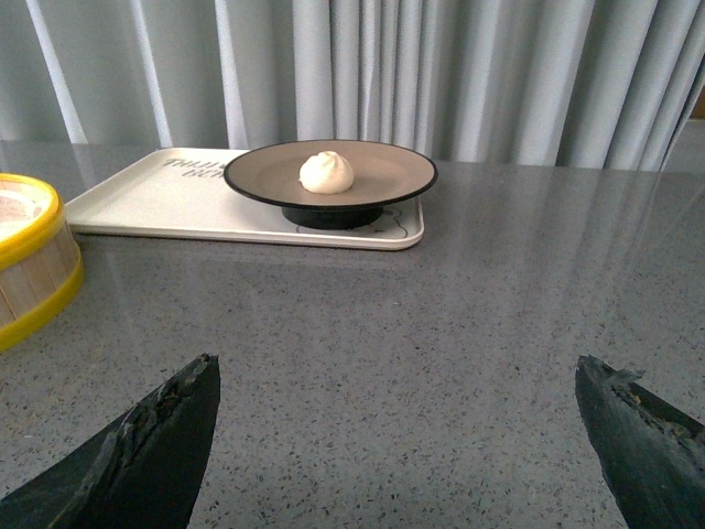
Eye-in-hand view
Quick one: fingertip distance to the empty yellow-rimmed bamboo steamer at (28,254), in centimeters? approx. 29.7 centimeters
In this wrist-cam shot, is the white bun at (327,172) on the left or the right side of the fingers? left
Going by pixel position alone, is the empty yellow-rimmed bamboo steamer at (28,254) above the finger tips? yes
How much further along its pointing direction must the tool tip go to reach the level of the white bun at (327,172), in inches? approx. 14.6 inches
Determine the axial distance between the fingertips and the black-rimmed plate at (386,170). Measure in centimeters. approx. 43.1 centimeters
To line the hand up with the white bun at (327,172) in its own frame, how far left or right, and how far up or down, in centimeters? 3.5 centimeters left, then 7.1 centimeters down
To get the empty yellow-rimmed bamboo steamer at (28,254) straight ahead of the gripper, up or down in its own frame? down
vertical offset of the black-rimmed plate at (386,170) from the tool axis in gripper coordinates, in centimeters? 8.7 centimeters down
